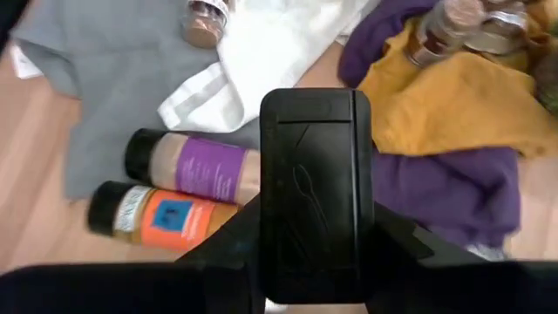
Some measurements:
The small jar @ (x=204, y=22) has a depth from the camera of 24.6cm.
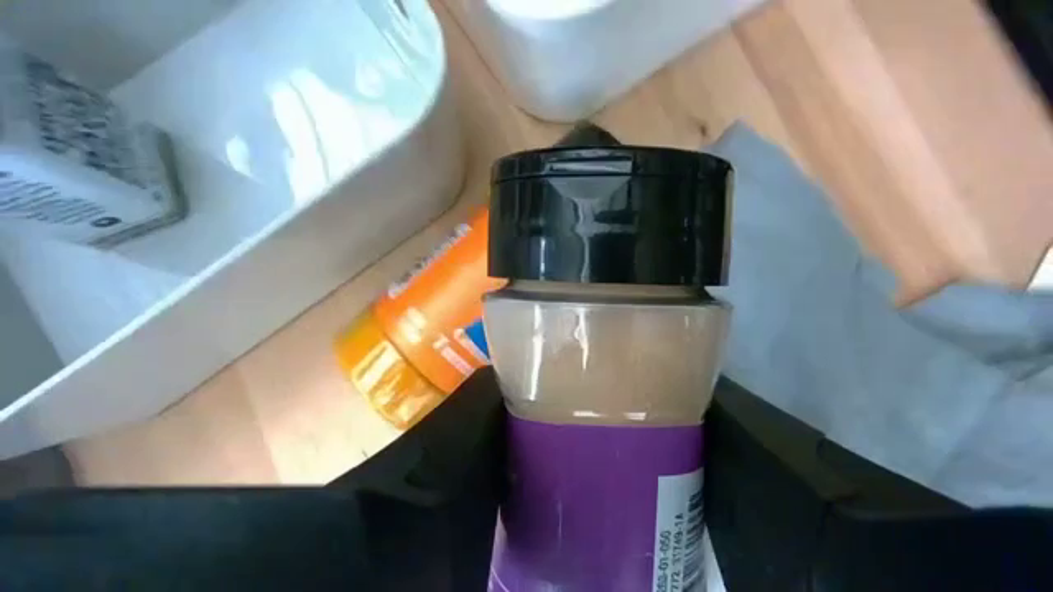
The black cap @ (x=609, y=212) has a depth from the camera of 7.8cm.
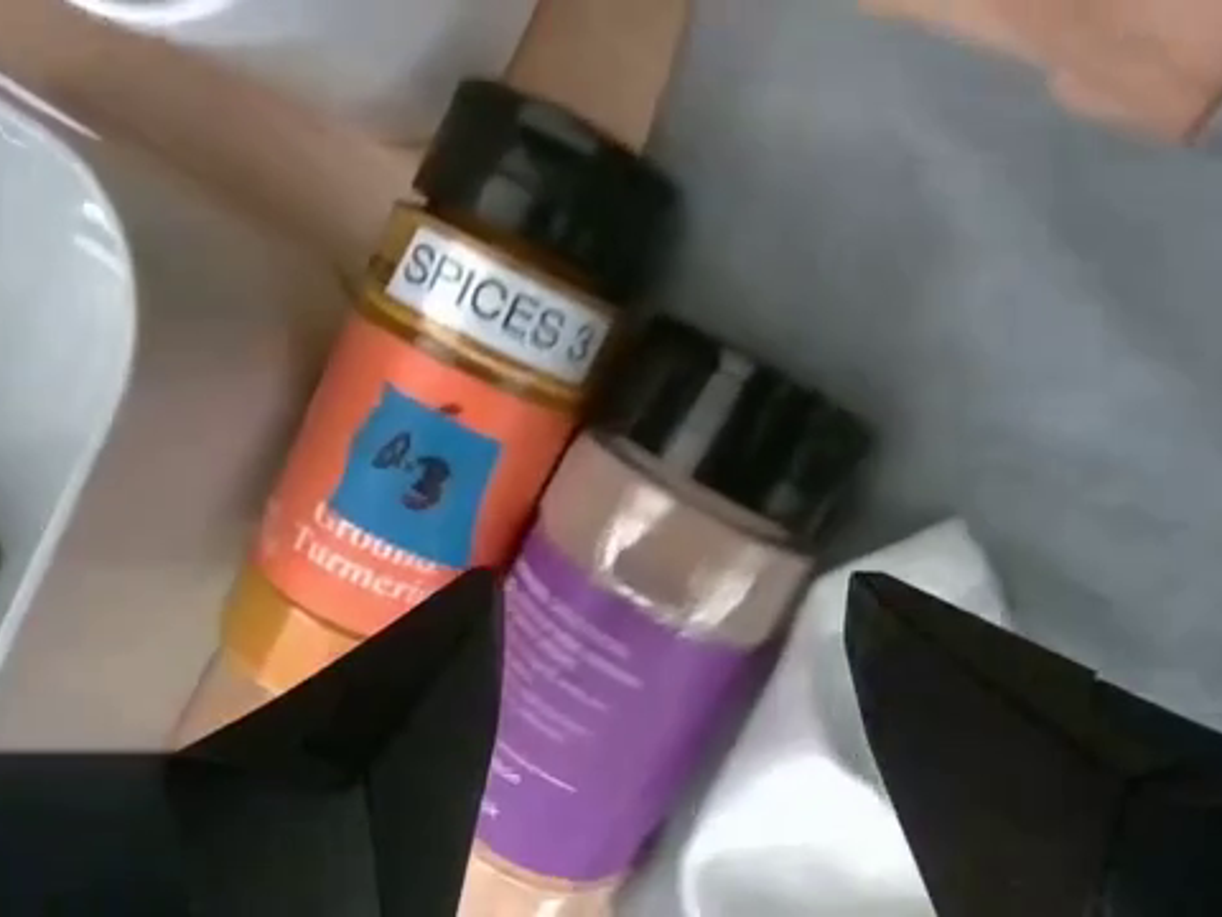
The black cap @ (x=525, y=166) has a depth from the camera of 13.1cm.
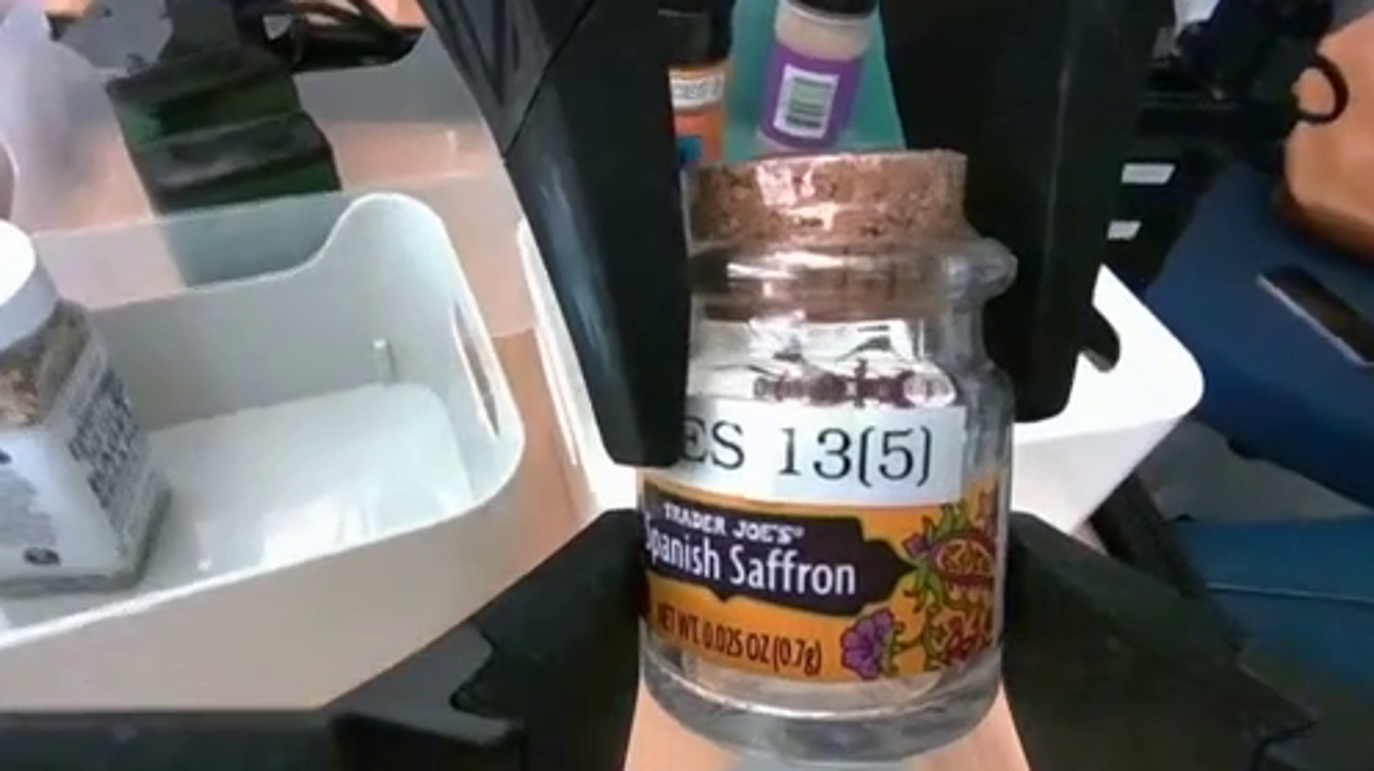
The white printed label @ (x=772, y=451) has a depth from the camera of 8.1cm.
